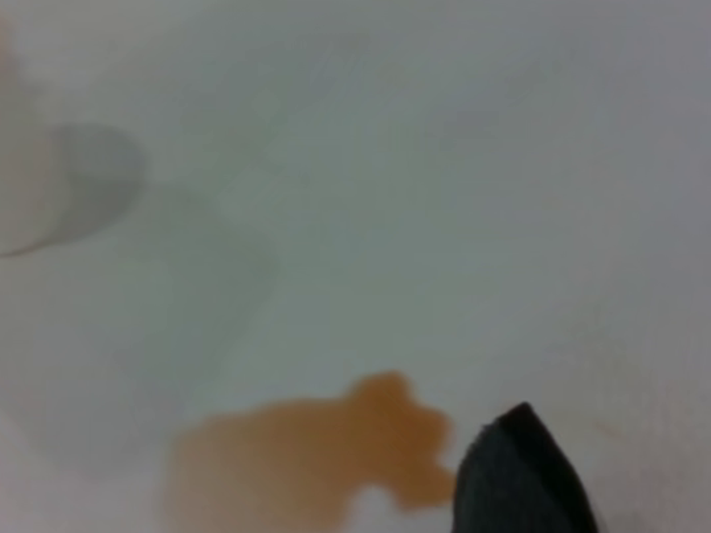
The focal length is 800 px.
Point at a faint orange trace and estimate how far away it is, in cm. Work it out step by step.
Position in the image: (262, 479)
Edges: (162, 506), (450, 429)
Apparent size = √((450 - 162)² + (506 - 429)²) = 298 px
Real size ≈ 9.5 cm
Depth = focal length × real size / apparent size = 800 × 9.5 / 298 = 25.5 cm
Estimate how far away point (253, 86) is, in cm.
36.7
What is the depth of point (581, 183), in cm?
30.6
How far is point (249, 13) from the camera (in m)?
0.400
